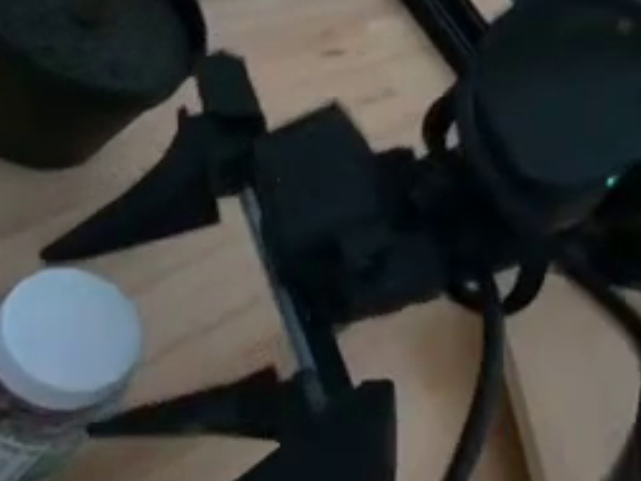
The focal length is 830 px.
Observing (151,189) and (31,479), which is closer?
(151,189)

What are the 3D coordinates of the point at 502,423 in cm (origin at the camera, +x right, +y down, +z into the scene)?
(12.9, 13.0, 56.8)

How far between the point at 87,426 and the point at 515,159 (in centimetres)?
19.3

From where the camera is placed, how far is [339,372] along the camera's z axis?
1.030 ft

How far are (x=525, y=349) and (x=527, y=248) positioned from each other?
9.97 inches

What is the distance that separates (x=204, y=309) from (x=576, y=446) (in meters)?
0.260

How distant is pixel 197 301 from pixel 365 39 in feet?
1.061

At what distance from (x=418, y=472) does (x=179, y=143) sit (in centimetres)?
28.2

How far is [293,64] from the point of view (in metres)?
0.643

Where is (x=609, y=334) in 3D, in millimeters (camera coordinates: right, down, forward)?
(225, 73, 616)

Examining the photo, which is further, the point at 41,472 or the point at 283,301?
the point at 41,472

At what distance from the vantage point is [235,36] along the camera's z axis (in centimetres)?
62.3

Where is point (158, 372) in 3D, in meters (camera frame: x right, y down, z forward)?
(-0.084, 0.071, 0.454)

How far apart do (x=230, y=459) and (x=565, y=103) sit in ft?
0.929

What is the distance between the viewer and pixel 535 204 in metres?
0.267

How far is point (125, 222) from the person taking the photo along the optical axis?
33.4cm

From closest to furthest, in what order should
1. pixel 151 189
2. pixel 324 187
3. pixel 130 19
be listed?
pixel 324 187 < pixel 151 189 < pixel 130 19

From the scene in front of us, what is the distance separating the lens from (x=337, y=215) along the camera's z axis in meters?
0.297

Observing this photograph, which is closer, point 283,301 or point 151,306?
point 283,301

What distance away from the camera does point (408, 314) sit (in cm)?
57.4

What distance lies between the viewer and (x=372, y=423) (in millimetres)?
88

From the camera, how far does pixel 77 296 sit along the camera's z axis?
12.66 inches

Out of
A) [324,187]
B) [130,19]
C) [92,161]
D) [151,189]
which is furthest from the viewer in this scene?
[92,161]
